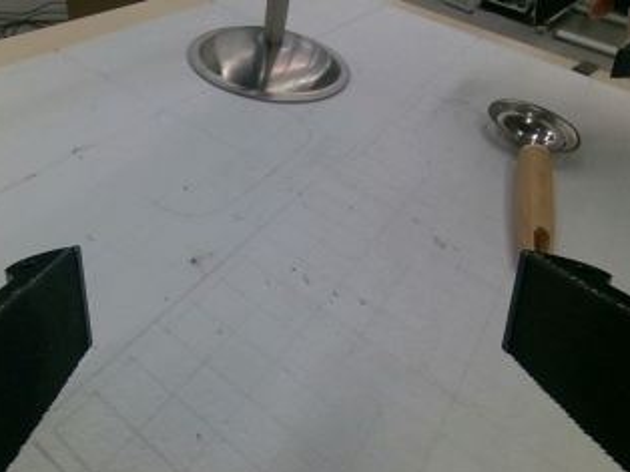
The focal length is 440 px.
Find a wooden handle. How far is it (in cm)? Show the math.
Location: (534, 177)
Endpoints: (516, 198), (552, 198)
Apparent size = 552 - 516 = 36 px
True size: about 2.2 cm
Distance from the camera = focal length * true size / apparent size = 440 * 2.2 / 36 = 26.9 cm
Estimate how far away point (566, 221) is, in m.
0.295
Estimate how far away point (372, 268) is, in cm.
24.2
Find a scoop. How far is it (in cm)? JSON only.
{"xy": [532, 125], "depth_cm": 36.1}
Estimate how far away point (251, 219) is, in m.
0.255
